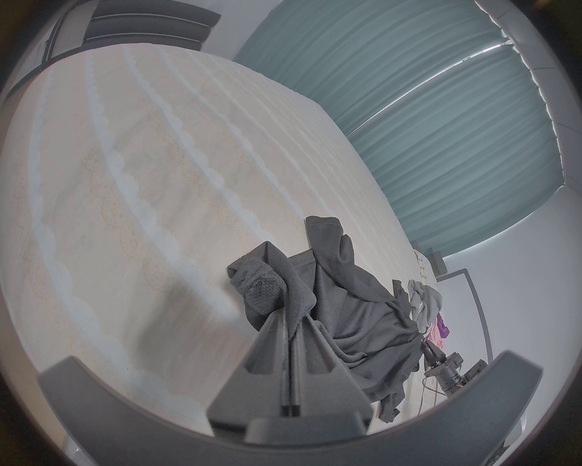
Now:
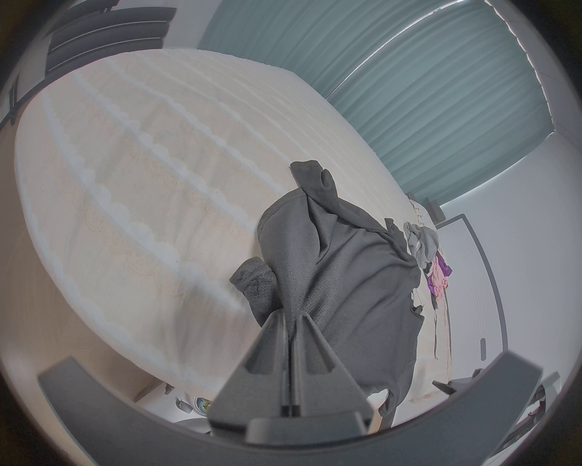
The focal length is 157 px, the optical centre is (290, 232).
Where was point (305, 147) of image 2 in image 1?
[323, 195]
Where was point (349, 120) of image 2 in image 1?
[366, 162]
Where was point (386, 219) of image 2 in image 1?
[394, 281]
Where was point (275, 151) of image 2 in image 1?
[287, 200]
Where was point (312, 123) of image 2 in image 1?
[333, 164]
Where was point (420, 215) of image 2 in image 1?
[423, 267]
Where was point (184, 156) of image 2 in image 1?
[158, 199]
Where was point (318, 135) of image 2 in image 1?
[337, 179]
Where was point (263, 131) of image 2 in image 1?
[277, 170]
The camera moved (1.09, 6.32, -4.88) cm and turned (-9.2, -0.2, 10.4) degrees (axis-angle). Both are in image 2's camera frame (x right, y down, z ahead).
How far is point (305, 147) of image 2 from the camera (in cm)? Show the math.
Same point in image 1: (323, 195)
Lens distortion: too large to triangulate
Depth by eye ≈ 31.9 cm
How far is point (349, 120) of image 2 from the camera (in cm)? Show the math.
Same point in image 1: (366, 162)
Lens distortion: too large to triangulate
Depth by eye ≈ 123.9 cm
